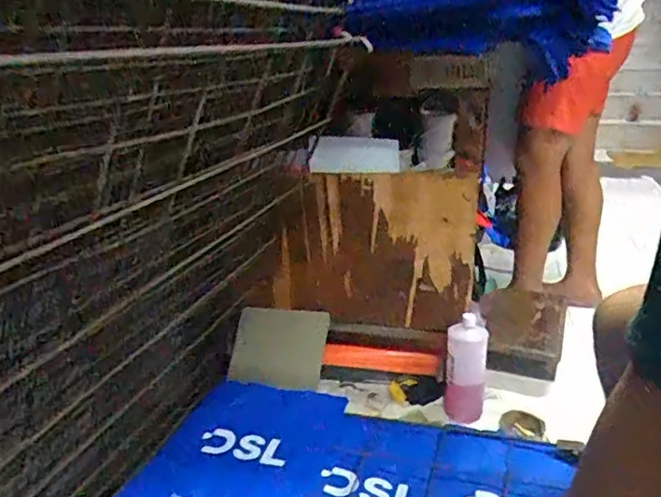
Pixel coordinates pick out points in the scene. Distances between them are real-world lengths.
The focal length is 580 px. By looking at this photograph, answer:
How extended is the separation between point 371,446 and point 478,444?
0.541ft

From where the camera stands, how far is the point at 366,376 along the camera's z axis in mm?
1396

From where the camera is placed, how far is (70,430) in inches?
29.73

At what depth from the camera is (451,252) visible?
1254 mm

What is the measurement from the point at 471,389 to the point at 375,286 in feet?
1.05

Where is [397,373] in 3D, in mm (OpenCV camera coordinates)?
(160, 298, 1386)

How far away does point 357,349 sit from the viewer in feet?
4.66

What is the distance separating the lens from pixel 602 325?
72.4 cm

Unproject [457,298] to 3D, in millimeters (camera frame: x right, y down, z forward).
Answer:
(294, 116, 1348)

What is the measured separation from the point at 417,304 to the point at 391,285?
8.4 cm

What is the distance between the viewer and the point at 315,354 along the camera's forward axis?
1.42 m

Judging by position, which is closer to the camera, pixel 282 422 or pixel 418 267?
pixel 282 422

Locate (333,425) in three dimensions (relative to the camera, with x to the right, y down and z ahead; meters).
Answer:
(0.005, 0.289, 0.948)

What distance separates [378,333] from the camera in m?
1.43

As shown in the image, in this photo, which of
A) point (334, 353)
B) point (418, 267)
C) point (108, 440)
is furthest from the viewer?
point (334, 353)

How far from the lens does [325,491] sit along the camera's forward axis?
834mm

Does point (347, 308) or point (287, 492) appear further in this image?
point (347, 308)

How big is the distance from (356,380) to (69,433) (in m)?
0.75

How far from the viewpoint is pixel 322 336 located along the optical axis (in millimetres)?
1404

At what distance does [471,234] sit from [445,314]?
22.3 centimetres

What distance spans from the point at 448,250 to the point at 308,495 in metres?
0.62

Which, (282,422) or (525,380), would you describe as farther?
(525,380)

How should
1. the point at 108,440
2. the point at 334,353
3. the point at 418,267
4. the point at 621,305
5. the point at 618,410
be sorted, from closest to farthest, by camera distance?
the point at 618,410 < the point at 621,305 < the point at 108,440 < the point at 418,267 < the point at 334,353
